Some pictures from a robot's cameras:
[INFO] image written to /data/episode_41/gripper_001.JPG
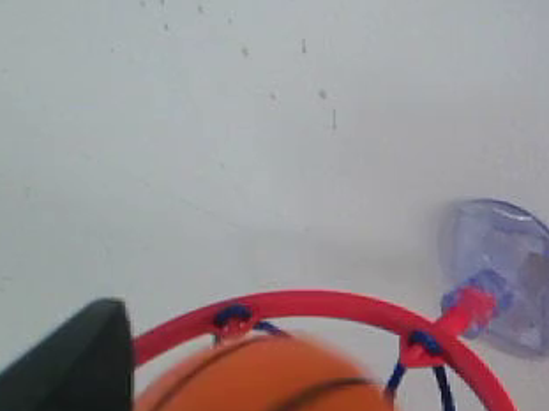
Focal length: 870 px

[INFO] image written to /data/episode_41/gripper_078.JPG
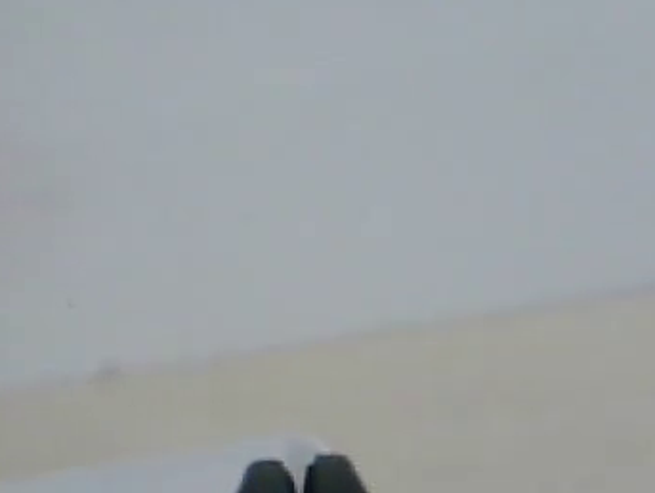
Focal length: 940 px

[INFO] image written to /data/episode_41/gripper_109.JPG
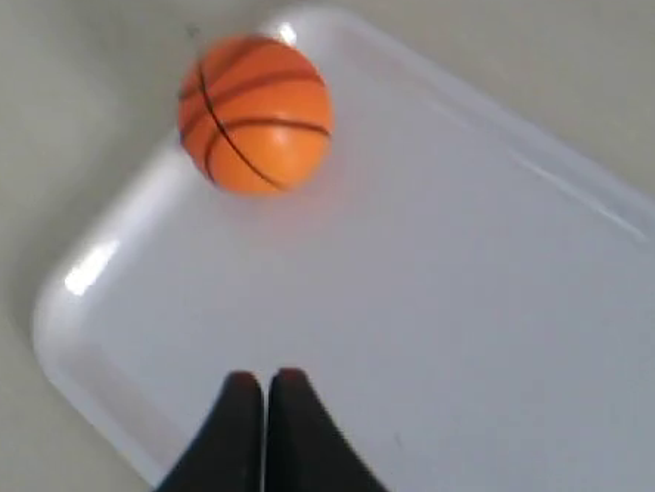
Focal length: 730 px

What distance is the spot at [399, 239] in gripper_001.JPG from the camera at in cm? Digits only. 23.1
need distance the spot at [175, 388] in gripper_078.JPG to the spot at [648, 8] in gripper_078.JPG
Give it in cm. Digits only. 41.1
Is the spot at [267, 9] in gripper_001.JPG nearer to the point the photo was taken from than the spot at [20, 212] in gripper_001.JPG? Yes
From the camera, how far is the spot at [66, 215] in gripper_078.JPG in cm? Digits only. 65.7
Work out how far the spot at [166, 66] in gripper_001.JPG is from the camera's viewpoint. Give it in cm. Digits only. 28.4
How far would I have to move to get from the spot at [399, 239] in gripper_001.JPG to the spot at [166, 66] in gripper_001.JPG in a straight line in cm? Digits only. 10.2
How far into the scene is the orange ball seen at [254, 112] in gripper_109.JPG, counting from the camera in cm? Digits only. 24.9
